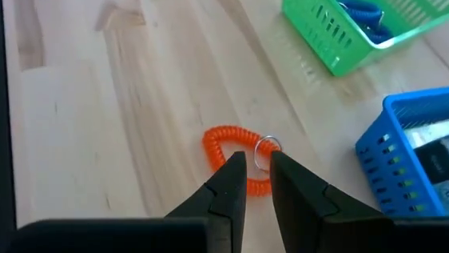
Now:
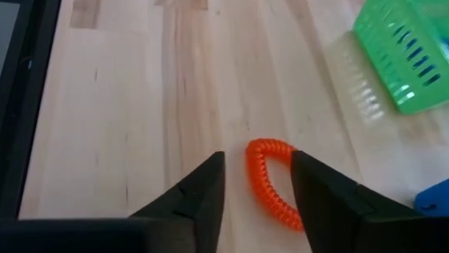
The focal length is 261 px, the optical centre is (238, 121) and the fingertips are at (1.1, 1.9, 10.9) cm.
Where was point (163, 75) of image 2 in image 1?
[116, 93]
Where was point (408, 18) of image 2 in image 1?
out of view
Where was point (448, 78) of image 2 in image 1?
[357, 40]
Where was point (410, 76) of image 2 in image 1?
[332, 44]
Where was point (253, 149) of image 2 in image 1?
[208, 138]
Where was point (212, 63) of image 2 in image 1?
[159, 72]
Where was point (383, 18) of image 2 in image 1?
out of view
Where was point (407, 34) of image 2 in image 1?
[321, 8]
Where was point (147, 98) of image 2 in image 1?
[106, 116]
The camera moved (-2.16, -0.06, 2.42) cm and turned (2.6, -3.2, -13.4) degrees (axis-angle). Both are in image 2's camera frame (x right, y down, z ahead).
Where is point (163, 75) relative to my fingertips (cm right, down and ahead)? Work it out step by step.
Match in image 1: (116, 93)
Lens distortion: small
With the camera's turn undone = (116, 93) rotated by (-2.6, 3.2, 13.4) degrees = (142, 80)
Disparity in x = 142 − 163 = -21 px
Pixels from centre = 142 − 238 = -96 px
Depth = (focal length × move right − pixels from centre × move ahead) ÷ disparity = (261 × (-2.16) − (-96) × 2.42) ÷ (-21) = (-563.76 − (-232.32)) ÷ (-21) = -331.44 ÷ (-21) = 15.8 cm
Right of the camera = (x − centre x) × depth ÷ focal length = (163 − 238) × 15.8 ÷ 261 = -4.5 cm
Down from the camera = (y − centre y) × depth ÷ focal length = (75 − 121) × 15.8 ÷ 261 = -2.8 cm
From the fingertips = (right, down, depth) − fingertips = (-4.5, -2.8, 15.8) − (1.1, 1.9, 10.9) = (-5.6, -4.7, 4.9) cm
If I closed now, would that point be between the fingertips? no
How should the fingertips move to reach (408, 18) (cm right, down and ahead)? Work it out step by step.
Match in image 1: out of view, so can't triangulate
Estimated depth ≈ 17.6 cm
Right of the camera = (x − centre x) × depth ÷ focal length = (408 − 238) × 17.6 ÷ 261 = 11.5 cm
Down from the camera = (y − centre y) × depth ÷ focal length = (18 − 121) × 17.6 ÷ 261 = -6.9 cm
From the fingertips = (right, down, depth) − fingertips = (11.5, -6.9, 17.6) − (1.1, 1.9, 10.9) = (10.4, -8.8, 6.7) cm
If I closed now, would that point be between the fingertips? no
